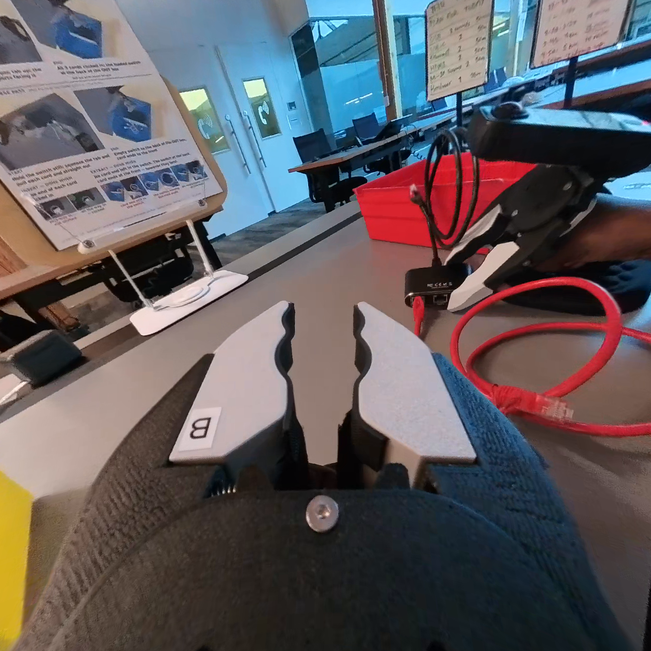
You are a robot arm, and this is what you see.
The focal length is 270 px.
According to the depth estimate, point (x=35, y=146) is 0.387 m from the camera.
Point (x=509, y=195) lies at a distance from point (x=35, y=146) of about 0.613 m.
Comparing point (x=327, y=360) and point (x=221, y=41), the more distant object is point (x=221, y=41).
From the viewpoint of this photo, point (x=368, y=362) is 0.093 m away.
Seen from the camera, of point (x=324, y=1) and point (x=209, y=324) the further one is point (x=324, y=1).
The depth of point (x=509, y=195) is 0.261 m.
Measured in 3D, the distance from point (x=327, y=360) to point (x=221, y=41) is 5.782 m.
